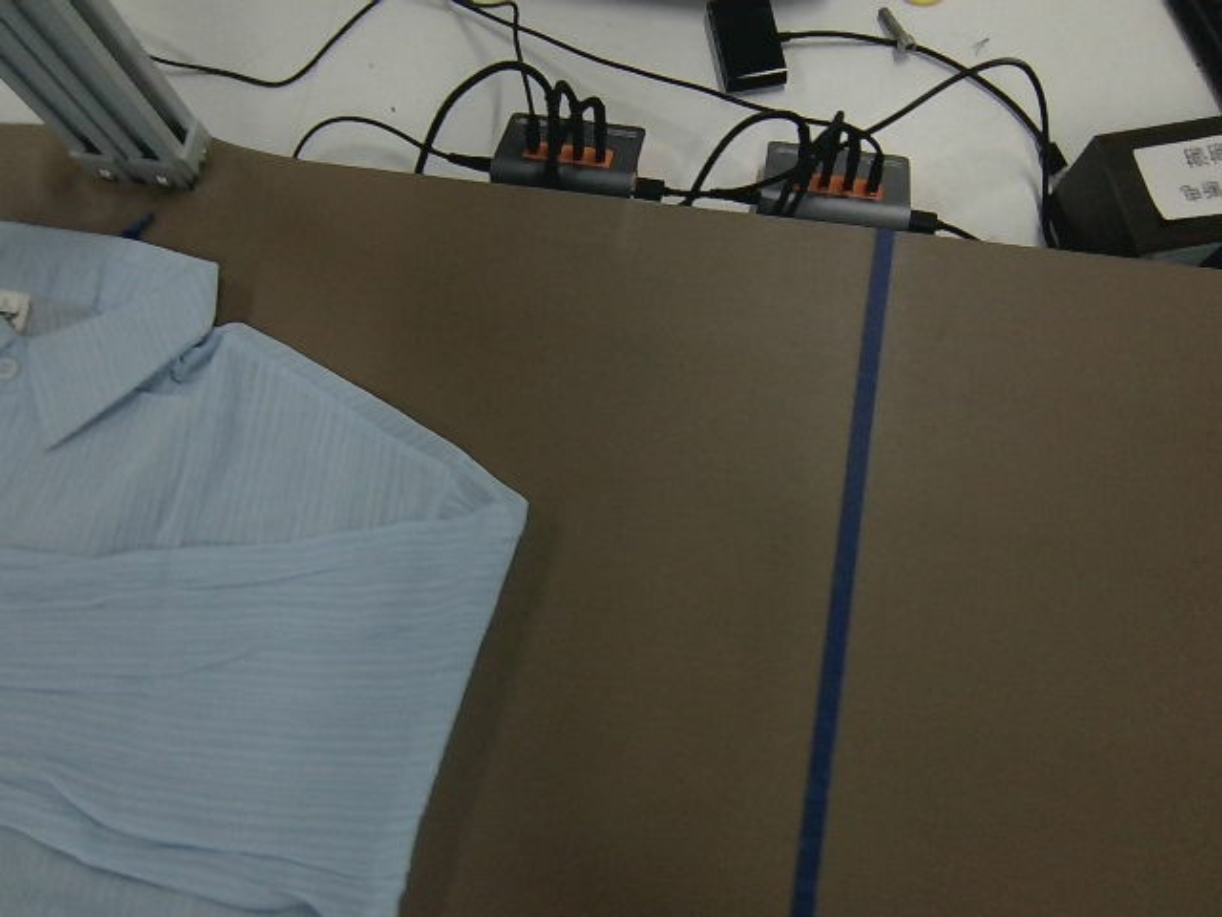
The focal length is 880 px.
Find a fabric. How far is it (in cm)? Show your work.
Location: (252, 564)
Opposite edges: (118, 874), (271, 340)
Size in pixels = sqrt((271 - 118)^2 + (874 - 340)^2) = 555 px
Real size ≈ 25.8 cm
Distance = focal length * real size / size in pixels = 880 * 25.8 / 555 = 40.9 cm
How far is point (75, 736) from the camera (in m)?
0.404
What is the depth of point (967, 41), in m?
0.620
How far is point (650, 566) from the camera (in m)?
0.417
